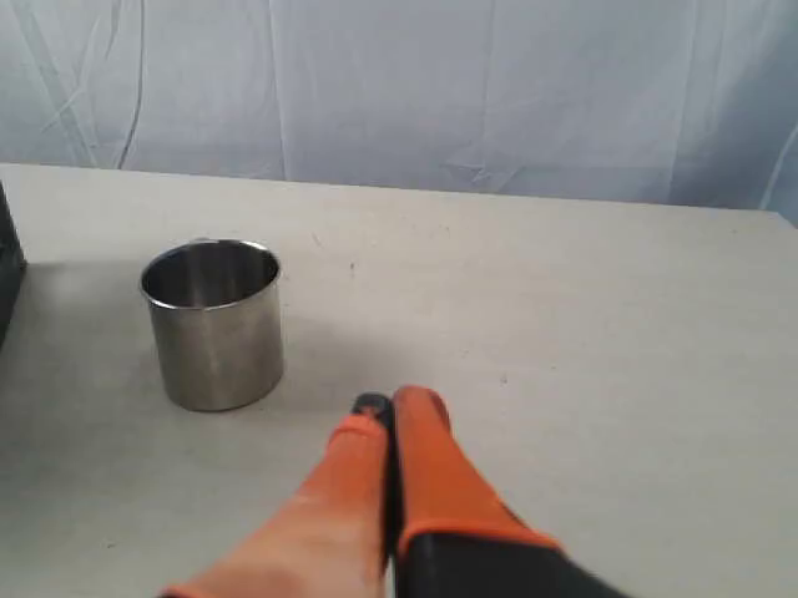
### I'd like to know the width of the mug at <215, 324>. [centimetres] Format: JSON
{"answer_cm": 7.7}

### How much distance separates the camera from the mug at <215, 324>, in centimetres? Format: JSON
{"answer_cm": 35.8}

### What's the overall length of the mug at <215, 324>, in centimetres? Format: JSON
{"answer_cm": 11.7}

